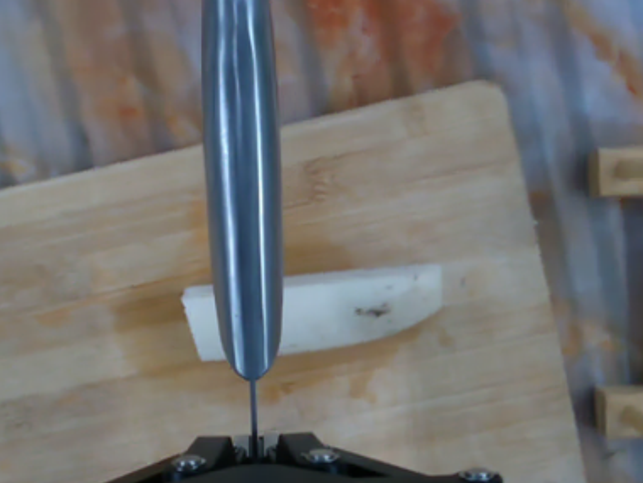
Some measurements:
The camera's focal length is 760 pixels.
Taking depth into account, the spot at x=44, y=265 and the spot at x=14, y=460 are 9 cm apart.
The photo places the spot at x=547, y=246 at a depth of 39 cm.
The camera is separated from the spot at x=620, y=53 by 38 cm.
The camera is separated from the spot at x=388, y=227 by 36 cm.
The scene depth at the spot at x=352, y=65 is 38 cm.
